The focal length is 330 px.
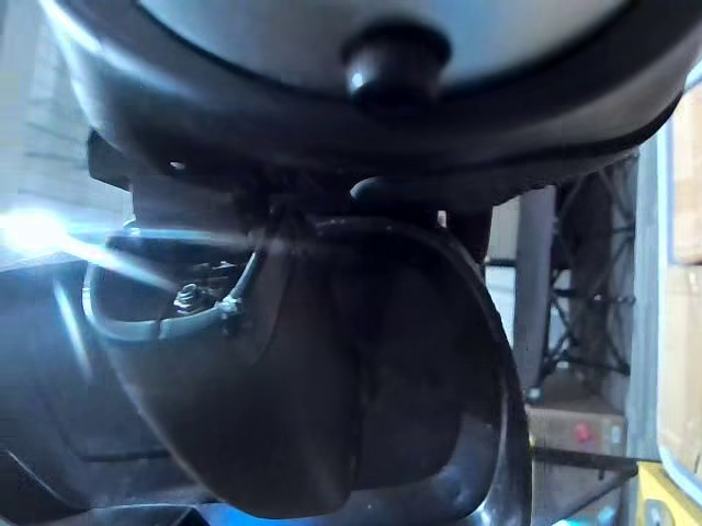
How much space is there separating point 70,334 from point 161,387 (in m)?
0.072

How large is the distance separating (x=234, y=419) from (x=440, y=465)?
0.059 metres

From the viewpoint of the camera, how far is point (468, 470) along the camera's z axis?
0.088m

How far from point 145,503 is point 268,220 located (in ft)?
0.364

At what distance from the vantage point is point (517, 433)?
0.298 ft

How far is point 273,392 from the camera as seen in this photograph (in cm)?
6.7

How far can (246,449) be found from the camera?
2.92 inches

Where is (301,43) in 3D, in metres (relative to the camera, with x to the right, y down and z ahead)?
(-0.008, -0.032, 0.047)

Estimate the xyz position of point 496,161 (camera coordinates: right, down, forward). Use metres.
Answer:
(0.022, -0.017, 0.053)

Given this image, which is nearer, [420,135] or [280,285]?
[420,135]

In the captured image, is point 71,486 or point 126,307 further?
point 71,486

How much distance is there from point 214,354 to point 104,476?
0.304ft

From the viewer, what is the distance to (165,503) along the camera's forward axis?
0.110 metres

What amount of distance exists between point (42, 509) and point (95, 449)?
6.7 cm

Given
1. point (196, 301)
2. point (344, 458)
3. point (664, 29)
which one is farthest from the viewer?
point (344, 458)

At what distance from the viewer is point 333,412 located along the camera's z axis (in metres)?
0.078

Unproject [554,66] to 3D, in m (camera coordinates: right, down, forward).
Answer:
(0.025, -0.026, 0.042)

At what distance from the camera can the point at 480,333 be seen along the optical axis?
0.081m

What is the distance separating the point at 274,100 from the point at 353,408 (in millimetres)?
72

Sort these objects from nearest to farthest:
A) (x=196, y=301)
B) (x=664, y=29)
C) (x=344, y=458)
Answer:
1. (x=664, y=29)
2. (x=196, y=301)
3. (x=344, y=458)

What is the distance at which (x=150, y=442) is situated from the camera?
10.3 centimetres

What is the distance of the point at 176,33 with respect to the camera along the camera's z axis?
0.127ft
